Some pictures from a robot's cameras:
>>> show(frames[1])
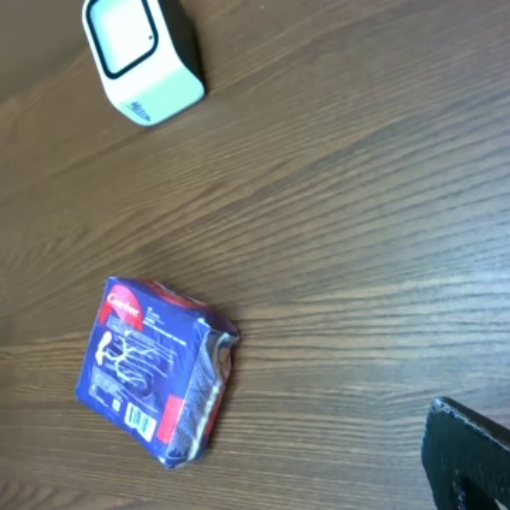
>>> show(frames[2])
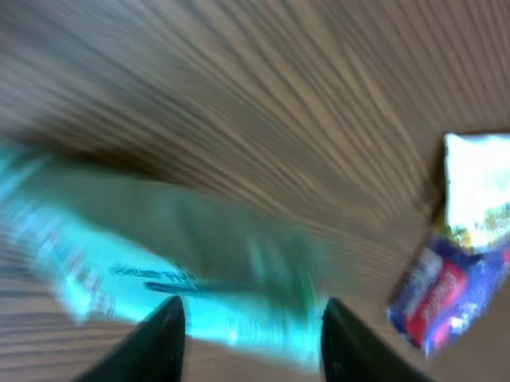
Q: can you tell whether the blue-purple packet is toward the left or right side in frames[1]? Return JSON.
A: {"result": "left"}
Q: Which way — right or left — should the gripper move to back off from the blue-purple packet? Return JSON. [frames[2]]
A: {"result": "left"}
